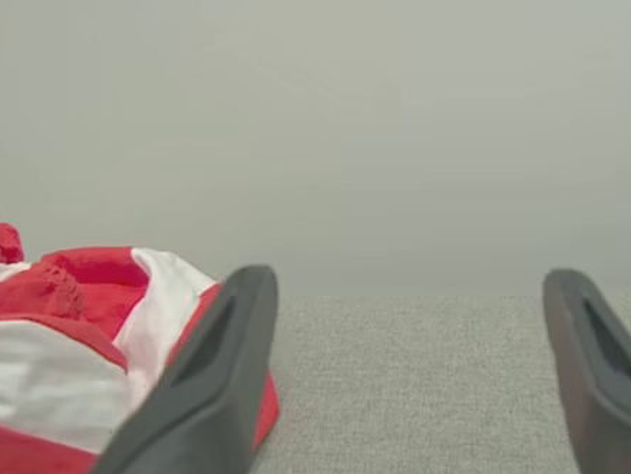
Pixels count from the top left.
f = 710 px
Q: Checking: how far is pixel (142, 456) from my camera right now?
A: About 7.5cm from the camera.
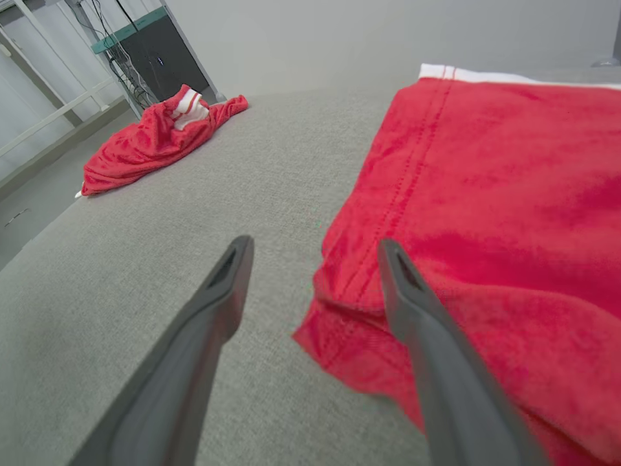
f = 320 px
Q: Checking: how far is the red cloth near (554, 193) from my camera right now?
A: About 9.8cm from the camera.
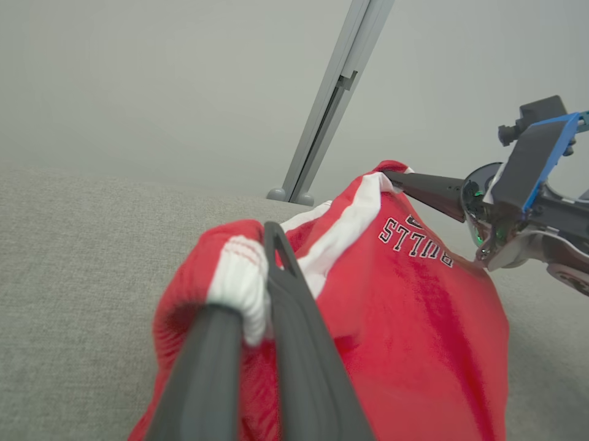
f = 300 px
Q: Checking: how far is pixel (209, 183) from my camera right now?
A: About 59.4cm from the camera.
